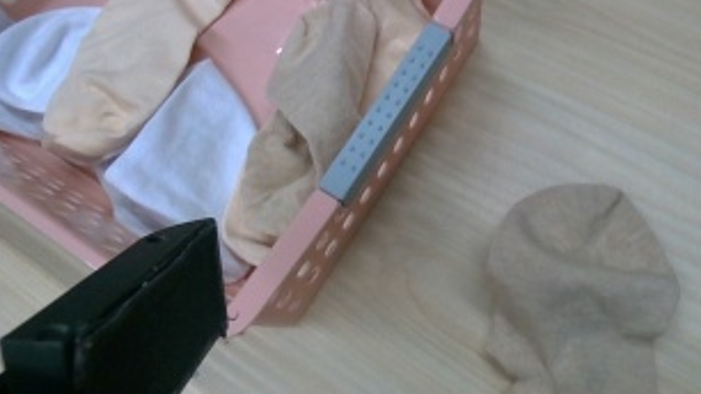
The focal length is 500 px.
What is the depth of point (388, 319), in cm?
24.3
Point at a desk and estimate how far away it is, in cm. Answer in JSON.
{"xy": [679, 56], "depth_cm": 27.0}
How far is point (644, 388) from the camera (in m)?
0.222
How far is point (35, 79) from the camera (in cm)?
29.5
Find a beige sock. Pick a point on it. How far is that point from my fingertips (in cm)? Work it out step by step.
Where the fingertips would meet: at (460, 232), depth ≈ 11.2 cm
Beige sock: at (578, 308), depth ≈ 23.5 cm
Forward = object depth - fingertip depth = 23.5 - 11.2 = 12.3 cm
Right of the fingertips ≈ 6.6 cm
Down from the fingertips ≈ 4.3 cm
Distance = √(forward² + right² + down²) = √(12.3² + 6.6² + 4.3²) = 14.6 cm
